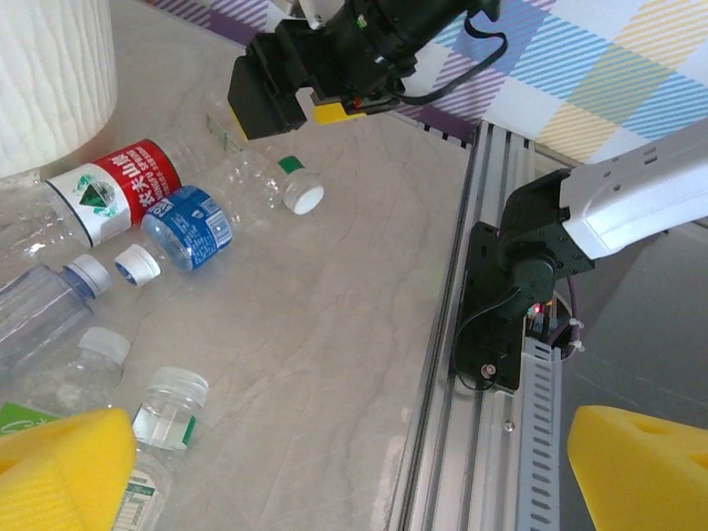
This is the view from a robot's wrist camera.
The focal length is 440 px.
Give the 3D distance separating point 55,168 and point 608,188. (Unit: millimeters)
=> 437
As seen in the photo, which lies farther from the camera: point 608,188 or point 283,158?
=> point 283,158
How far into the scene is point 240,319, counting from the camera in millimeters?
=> 387
